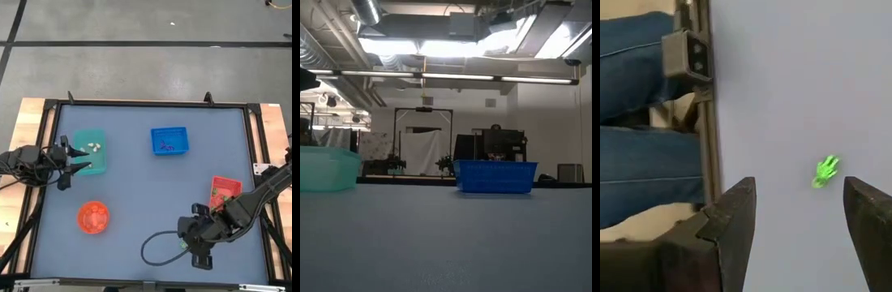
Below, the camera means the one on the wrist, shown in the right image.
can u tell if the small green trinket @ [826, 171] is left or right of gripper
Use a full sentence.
With the gripper as reference, the small green trinket @ [826, 171] sits to the right.
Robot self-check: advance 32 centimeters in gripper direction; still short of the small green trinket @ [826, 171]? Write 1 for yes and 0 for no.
0
